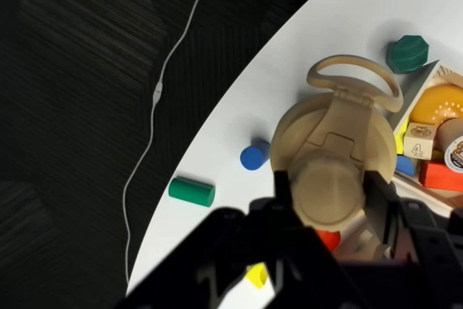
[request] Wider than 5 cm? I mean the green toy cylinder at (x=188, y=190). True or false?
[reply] false
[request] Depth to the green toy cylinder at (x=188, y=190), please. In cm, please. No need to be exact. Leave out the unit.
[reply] 44
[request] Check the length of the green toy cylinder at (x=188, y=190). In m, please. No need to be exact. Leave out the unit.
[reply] 0.07
